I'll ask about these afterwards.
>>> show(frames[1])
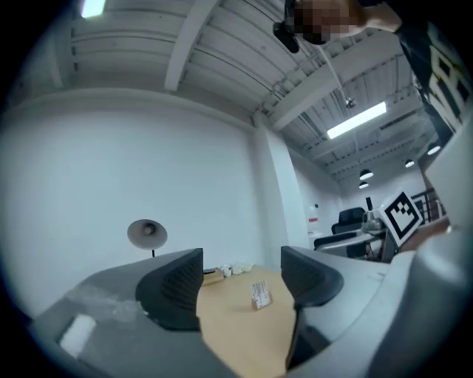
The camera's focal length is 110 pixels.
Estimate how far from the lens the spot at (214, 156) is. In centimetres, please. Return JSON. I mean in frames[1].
{"result_cm": 113}

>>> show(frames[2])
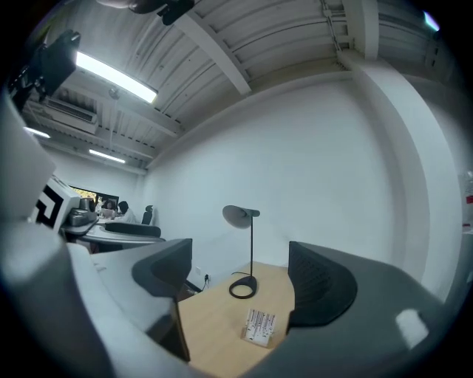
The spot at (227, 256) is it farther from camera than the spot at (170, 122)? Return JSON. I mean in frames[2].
{"result": false}

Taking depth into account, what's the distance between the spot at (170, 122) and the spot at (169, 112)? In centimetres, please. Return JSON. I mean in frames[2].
{"result_cm": 22}

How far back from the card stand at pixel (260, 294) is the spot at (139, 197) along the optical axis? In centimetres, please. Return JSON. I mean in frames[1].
{"result_cm": 16}

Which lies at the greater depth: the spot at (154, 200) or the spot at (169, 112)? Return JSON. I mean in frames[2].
{"result": "spot at (154, 200)"}

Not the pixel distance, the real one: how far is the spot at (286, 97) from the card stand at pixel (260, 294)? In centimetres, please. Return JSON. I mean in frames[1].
{"result_cm": 232}

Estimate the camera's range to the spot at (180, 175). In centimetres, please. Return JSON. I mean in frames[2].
{"result_cm": 185}

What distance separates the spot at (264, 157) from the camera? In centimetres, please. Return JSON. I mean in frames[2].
{"result_cm": 102}

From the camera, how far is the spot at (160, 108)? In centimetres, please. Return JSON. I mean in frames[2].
{"result_cm": 162}

